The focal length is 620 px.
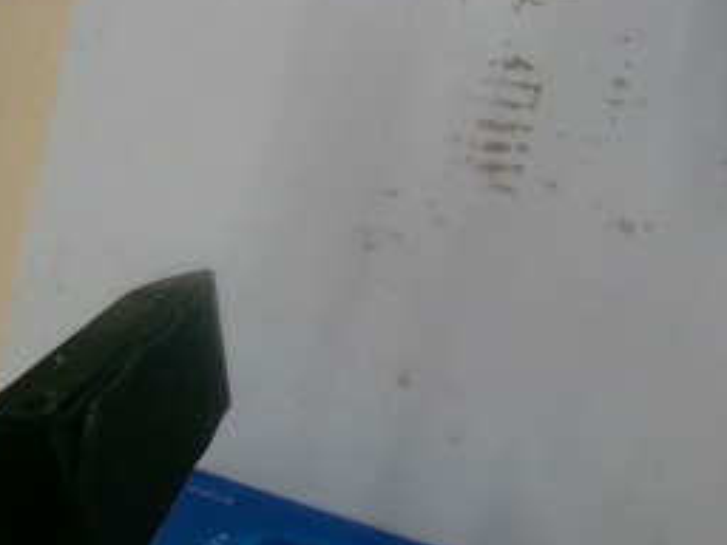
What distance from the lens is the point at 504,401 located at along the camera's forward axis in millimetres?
323

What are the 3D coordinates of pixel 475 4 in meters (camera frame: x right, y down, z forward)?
(0.061, -0.144, 0.327)

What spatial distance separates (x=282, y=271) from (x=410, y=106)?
0.12m

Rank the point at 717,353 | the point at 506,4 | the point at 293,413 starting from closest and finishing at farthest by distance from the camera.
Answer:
1. the point at 717,353
2. the point at 506,4
3. the point at 293,413

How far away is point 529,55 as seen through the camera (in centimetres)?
32.0

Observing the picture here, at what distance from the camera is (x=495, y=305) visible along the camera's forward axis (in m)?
0.32

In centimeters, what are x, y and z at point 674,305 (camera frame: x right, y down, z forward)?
(16.0, 1.7, 30.2)

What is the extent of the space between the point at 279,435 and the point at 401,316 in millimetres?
98

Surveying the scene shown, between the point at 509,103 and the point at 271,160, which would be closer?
the point at 509,103

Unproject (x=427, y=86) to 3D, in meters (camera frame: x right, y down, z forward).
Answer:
(0.035, -0.101, 0.333)

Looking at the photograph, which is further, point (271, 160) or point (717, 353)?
point (271, 160)

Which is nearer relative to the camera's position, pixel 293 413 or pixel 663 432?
pixel 663 432

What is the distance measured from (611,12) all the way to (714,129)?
0.264 ft

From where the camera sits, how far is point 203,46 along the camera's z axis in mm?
366

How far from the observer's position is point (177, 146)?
1.213 ft

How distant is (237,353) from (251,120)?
0.13 metres

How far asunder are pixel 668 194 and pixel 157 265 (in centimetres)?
28.7

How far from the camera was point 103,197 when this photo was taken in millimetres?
382

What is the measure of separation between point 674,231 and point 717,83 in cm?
7.8

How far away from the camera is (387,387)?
0.34 meters

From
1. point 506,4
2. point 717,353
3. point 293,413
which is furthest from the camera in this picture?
point 293,413

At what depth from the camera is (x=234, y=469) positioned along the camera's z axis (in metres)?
0.36

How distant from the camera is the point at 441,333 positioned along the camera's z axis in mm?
331
